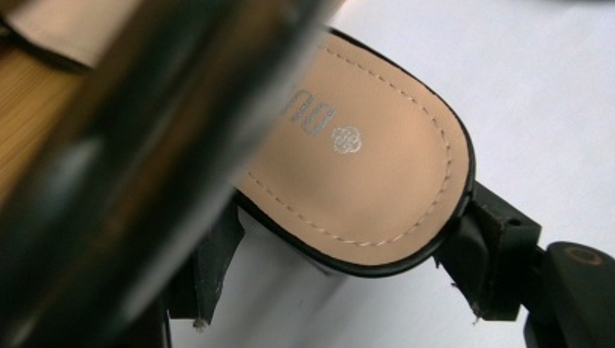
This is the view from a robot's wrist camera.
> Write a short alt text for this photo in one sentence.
A close-up of a tan, stitched shoe insole with a silver logo, partly hidden by a blurry dark strap.
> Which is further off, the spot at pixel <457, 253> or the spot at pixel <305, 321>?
The spot at pixel <305, 321>
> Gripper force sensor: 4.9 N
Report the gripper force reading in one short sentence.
The gripper force sensor reads 4.9 N.
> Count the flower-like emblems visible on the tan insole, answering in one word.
One
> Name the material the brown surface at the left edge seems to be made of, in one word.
Wood
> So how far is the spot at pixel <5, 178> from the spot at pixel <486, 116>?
Approximately 194 mm
